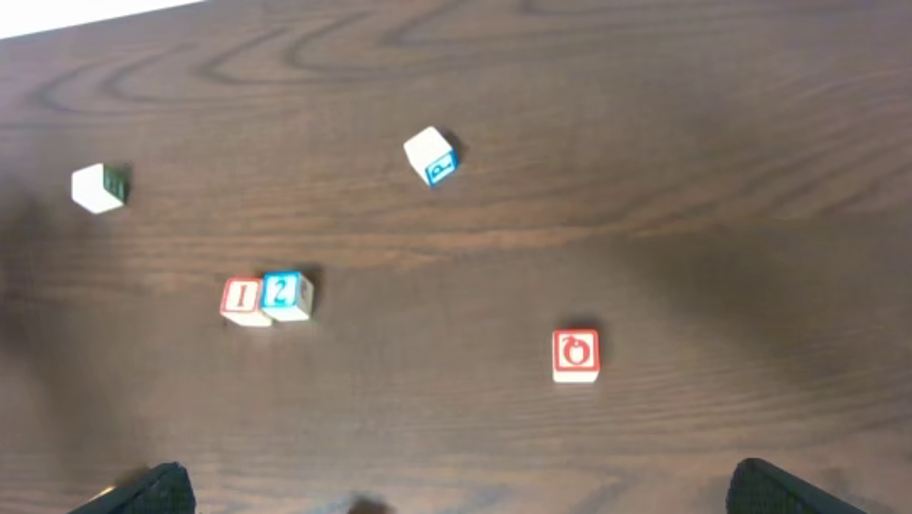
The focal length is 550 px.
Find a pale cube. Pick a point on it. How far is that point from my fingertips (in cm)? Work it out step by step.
Where the fingertips would meet: pixel (451, 505), depth ≈ 9.5 cm
Pale cube: pixel (97, 185), depth ≈ 49.3 cm
Forward = object depth − fingertip depth = 49.3 − 9.5 = 39.8 cm
Right of the fingertips ≈ -32.1 cm
Down from the fingertips ≈ -14.1 cm
Total distance = √(forward² + right² + down²) = √(39.8² + (-32.1)² + (-14.1)²) = 53.0 cm
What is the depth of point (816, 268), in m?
0.397
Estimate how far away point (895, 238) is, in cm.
39.6
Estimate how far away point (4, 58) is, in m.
0.618
